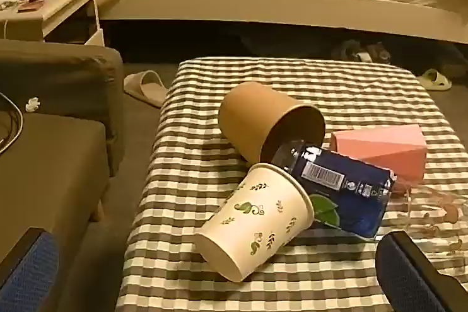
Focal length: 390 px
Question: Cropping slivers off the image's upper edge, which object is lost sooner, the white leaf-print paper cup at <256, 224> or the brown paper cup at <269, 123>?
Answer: the brown paper cup

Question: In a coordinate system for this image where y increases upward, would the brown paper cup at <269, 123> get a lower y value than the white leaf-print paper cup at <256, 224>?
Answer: no

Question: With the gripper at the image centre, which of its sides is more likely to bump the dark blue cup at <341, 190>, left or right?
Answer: right

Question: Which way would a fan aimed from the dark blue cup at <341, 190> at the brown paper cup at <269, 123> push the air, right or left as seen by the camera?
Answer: left

